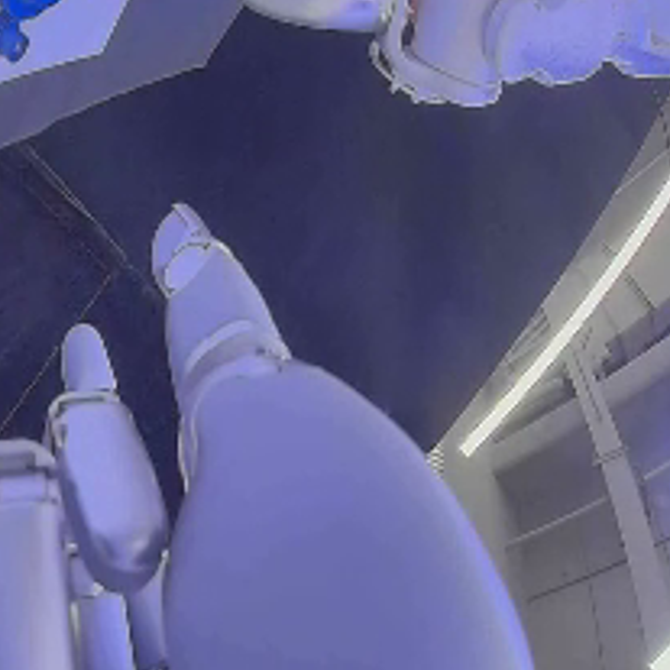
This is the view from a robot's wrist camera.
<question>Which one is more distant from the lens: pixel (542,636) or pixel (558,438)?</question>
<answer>Pixel (558,438).</answer>
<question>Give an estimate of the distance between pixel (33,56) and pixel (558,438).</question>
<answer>3.32 m.</answer>
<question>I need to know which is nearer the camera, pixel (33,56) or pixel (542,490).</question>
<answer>Pixel (33,56).</answer>
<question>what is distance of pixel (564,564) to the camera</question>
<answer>2.63 m.</answer>
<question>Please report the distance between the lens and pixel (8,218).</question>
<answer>0.61 m.</answer>
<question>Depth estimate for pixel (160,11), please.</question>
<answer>0.39 m.</answer>
